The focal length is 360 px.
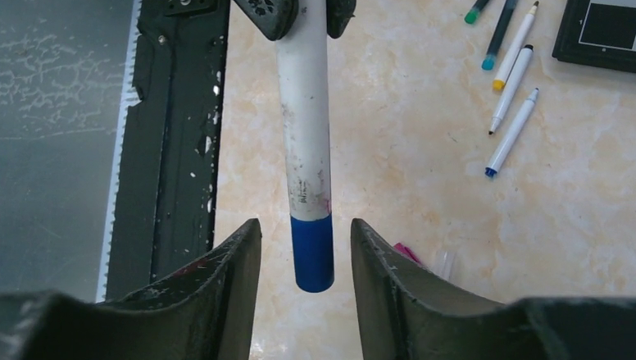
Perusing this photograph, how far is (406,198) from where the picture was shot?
314 millimetres

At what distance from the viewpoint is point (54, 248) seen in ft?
1.30

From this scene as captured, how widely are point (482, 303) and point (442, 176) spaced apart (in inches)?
9.98

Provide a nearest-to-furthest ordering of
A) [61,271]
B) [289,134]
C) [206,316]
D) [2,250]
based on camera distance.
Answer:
[206,316] → [289,134] → [61,271] → [2,250]

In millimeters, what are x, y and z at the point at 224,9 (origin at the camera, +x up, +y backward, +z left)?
(195, -401, 107)

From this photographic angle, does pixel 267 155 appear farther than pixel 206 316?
Yes

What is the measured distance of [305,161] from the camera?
110mm

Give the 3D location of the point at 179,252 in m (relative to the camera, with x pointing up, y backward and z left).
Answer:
(-0.074, -0.359, 0.140)

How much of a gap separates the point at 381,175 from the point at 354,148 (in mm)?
36

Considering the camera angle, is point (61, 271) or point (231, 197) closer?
point (231, 197)

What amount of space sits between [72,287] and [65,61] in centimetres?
28.1

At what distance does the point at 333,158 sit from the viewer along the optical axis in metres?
0.34

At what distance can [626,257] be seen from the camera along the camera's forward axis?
265mm

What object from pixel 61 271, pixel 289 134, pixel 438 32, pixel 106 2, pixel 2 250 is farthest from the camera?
pixel 106 2

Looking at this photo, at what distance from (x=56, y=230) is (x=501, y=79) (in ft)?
1.61

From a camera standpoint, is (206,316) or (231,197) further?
(231,197)

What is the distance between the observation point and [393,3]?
0.35m

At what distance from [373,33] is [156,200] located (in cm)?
28.2

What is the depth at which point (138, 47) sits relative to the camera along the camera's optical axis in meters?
0.42

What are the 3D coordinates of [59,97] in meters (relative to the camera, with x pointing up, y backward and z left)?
(0.104, -0.436, 0.324)

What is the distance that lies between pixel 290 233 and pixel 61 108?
13.31 inches

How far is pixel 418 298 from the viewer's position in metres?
0.07

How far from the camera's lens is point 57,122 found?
0.43m
